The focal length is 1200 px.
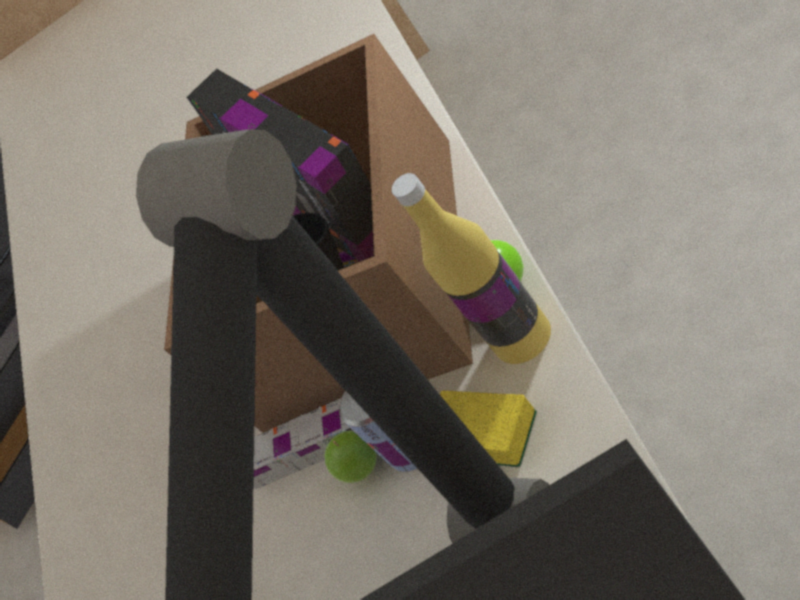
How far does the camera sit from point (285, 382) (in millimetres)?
1480

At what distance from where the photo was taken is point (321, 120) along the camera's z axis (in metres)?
1.666

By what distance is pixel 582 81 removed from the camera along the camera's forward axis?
2574 mm

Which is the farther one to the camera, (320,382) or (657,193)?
(657,193)

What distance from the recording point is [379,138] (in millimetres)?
1444

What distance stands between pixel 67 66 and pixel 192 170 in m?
1.720

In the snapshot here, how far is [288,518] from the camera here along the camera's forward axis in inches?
58.05

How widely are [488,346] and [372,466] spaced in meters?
0.204

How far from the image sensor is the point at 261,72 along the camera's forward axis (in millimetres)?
2065

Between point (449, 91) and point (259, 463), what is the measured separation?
148.0 cm

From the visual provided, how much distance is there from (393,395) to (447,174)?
691 millimetres

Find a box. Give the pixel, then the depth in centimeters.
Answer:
[310,154], 139.4 centimeters

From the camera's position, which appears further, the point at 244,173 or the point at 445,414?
the point at 445,414

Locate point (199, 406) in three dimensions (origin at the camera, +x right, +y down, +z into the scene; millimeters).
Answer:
(-137, 73, 821)

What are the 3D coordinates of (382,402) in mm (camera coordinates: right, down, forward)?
(-15, 87, 1018)

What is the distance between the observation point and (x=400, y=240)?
1.383 meters

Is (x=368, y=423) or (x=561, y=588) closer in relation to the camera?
(x=561, y=588)

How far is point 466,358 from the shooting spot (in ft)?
4.790
